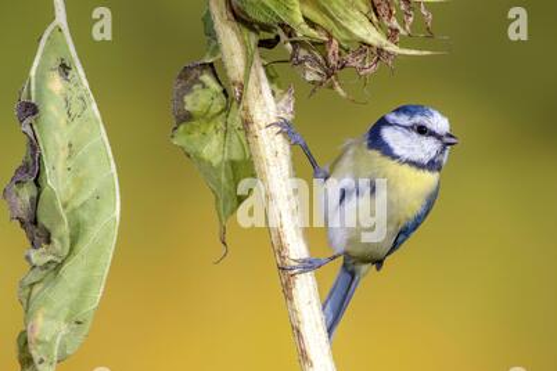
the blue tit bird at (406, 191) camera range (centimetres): 76
